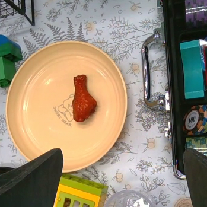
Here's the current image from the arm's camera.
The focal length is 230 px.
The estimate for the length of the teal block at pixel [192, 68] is 7.5 centimeters.
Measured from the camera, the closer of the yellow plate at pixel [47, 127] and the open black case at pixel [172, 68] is the open black case.
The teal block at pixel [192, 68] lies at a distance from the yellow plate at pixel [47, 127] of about 23.7 centimeters.
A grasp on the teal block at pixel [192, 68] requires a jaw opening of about 2.7 centimeters.
